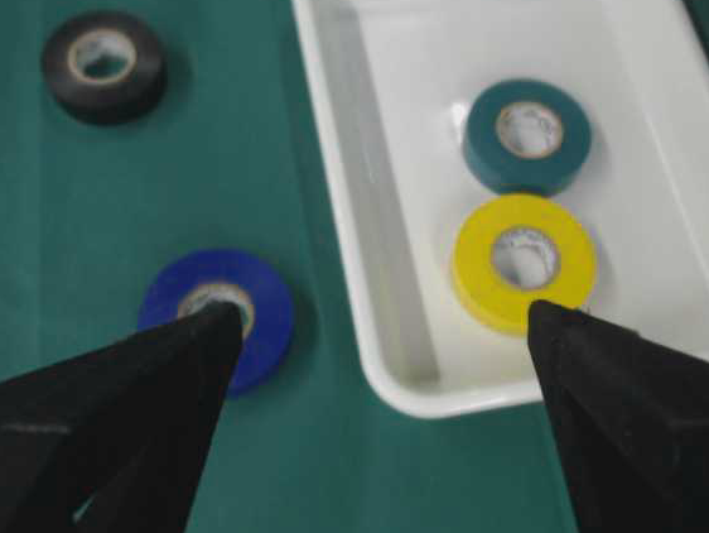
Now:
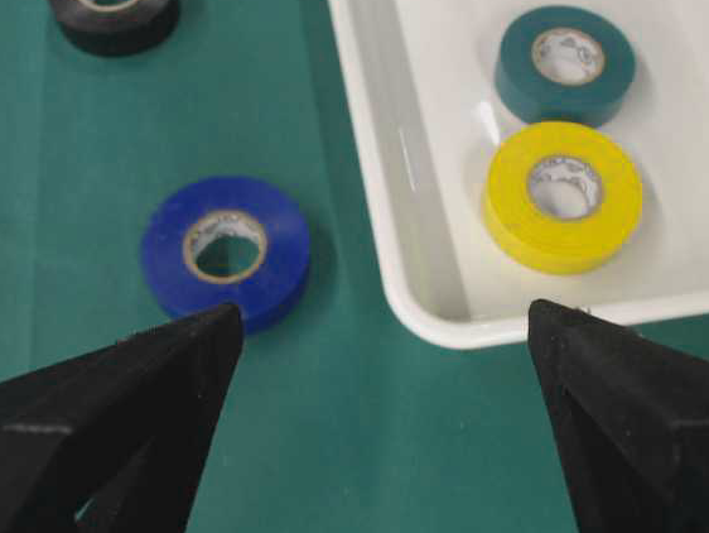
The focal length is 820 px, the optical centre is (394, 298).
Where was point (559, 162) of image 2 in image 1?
[520, 233]
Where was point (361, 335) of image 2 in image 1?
[340, 398]
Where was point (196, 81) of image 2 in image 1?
[184, 151]
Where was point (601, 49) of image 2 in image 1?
[560, 121]
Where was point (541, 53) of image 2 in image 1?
[506, 125]
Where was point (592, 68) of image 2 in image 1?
[551, 140]
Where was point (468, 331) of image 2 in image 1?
[437, 402]
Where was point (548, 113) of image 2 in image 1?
[510, 185]
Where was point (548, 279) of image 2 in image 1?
[510, 344]
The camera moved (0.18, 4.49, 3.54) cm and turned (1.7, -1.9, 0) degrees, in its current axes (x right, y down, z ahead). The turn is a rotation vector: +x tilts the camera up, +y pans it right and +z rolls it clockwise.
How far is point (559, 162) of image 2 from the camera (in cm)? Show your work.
In image 1: (520, 233)
Lens distortion: small
Corrected for the turn = (520, 233) rotated by (-1.7, 1.9, 0) degrees = (548, 257)
Shift in y = 257 - 162 = 95 px
Pixels from centre = 257 - 298 = -41 px
Depth = (focal length · move down - pixels from centre · move ahead) / shift = (820 · 4.49 - (-41) · 3.54) / 95 = (3681.8 - (-145.14)) / 95 = 3826.94 / 95 = 40.3 cm
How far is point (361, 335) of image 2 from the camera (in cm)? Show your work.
In image 1: (340, 398)
Lens distortion: small
Corrected for the turn = (340, 398) rotated by (-1.7, 1.9, 0) degrees = (367, 423)
Shift in y = 423 - 335 = 88 px
Pixels from centre = 423 - 298 = 125 px
Depth = (focal length · move down - pixels from centre · move ahead) / shift = (820 · 4.49 - 125 · 3.54) / 88 = (3681.8 - 442.5) / 88 = 3239.3 / 88 = 36.8 cm
